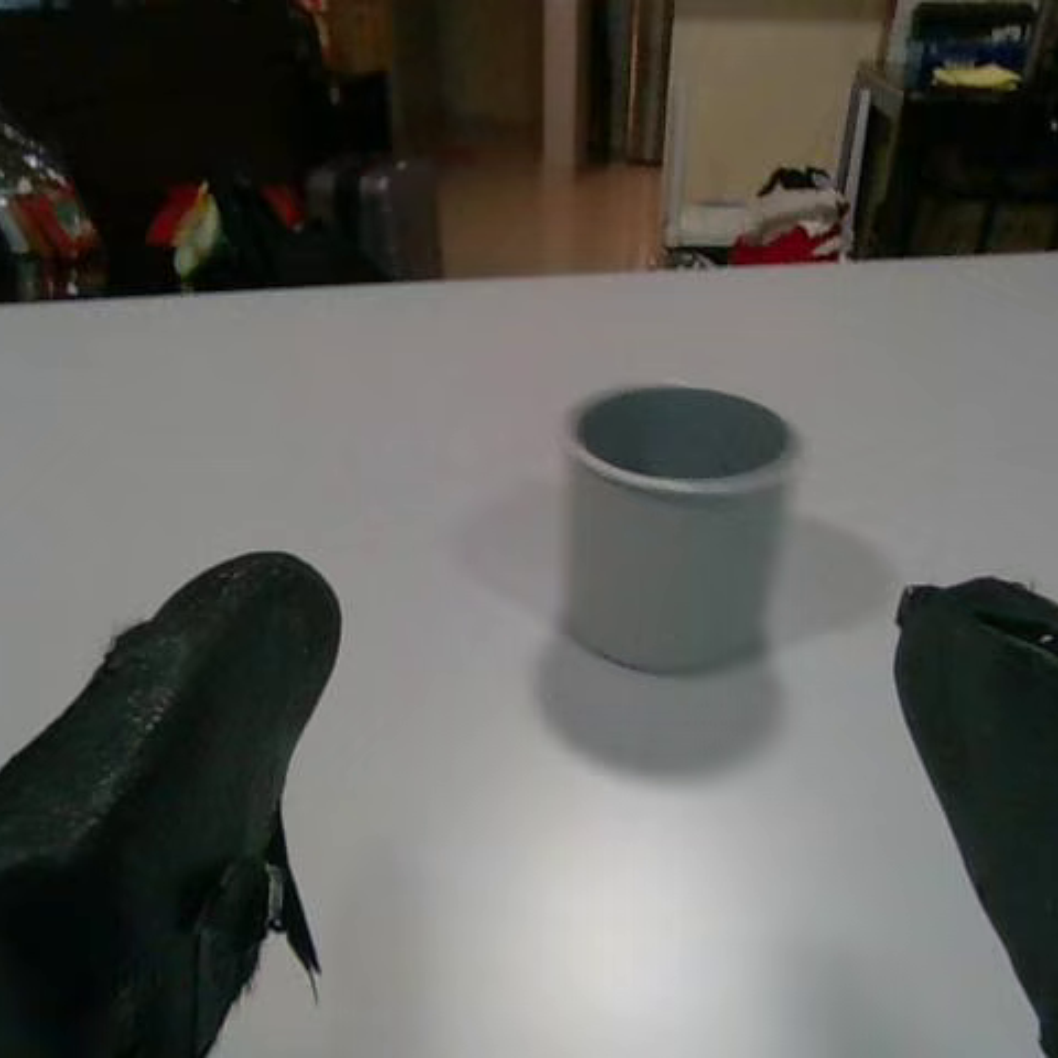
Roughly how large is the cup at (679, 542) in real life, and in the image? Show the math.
Real size ~ 10.2 cm
Opposite edges: (676, 671), (683, 389)
Size in pixels = sqrt((683 - 676)**2 + (671 - 389)**2) = 282 px
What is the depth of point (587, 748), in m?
0.29
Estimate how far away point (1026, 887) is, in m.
0.07
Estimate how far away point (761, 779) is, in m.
0.28
